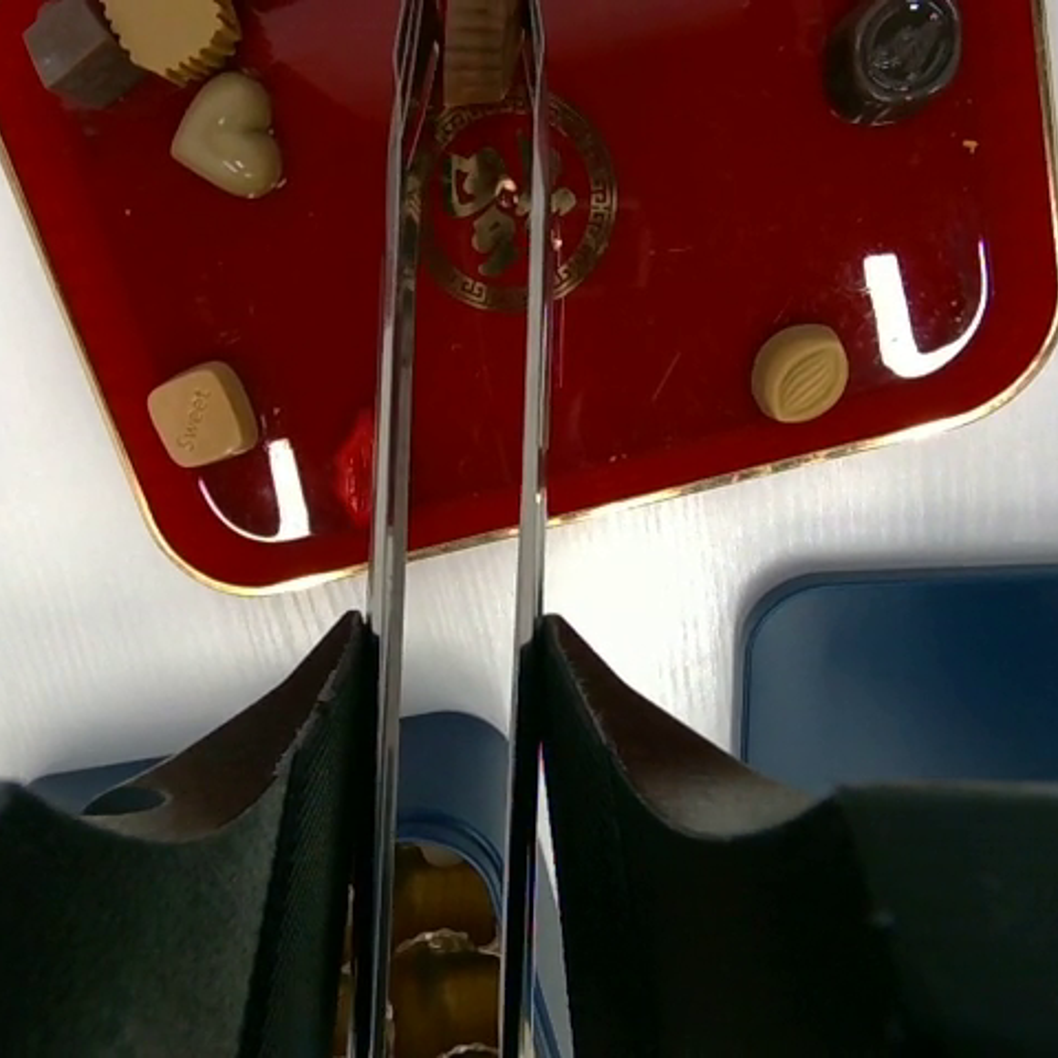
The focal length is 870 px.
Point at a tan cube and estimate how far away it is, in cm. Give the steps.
Location: (201, 413)
Edge pixels: (160, 434), (248, 398)
Span in the image = √((248 - 160)² + (434 - 398)²) = 95 px
True span ≈ 2.7 cm
Distance from the camera = focal length · true span / span in the image = 870 · 2.7 / 95 = 24.7 cm
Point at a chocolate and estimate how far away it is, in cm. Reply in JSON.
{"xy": [893, 54], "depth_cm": 19.0}
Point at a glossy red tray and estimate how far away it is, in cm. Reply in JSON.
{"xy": [730, 214], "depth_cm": 21.7}
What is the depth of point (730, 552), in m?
0.25
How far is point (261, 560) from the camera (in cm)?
25.3
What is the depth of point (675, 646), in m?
0.26
